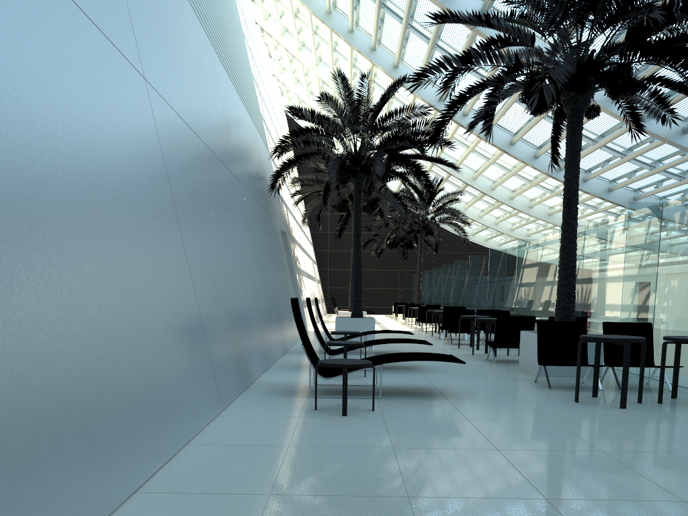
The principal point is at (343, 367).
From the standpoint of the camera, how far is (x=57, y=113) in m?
3.48

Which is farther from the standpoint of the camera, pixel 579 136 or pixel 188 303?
pixel 579 136

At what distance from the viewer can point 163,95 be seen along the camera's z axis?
6.19m

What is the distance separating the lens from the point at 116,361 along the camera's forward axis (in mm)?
3594

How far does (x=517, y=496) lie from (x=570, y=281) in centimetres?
670

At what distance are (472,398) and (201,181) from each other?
423cm

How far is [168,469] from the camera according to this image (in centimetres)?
396

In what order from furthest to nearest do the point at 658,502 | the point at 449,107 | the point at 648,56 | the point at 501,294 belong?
the point at 501,294
the point at 449,107
the point at 648,56
the point at 658,502

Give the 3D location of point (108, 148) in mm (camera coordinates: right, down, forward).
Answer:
(-1694, -1570, 4214)

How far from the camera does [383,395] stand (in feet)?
23.2

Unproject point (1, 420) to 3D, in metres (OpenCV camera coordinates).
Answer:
(-1.38, 0.21, 2.36)

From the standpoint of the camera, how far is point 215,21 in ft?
38.6

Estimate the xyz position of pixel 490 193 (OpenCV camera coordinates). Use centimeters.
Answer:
(660, -782, 2645)

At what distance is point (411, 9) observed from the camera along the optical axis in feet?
52.6

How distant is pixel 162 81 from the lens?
625 cm

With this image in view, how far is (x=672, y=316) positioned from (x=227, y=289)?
6290 mm

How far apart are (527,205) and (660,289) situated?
1911 cm

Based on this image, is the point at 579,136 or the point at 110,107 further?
the point at 579,136

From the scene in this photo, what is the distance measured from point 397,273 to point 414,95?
19349 mm

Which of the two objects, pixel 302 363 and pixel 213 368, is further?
pixel 302 363

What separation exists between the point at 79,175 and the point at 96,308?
0.87 metres

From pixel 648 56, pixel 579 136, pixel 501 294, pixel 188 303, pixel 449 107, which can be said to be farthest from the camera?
pixel 501 294

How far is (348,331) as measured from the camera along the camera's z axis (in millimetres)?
11229
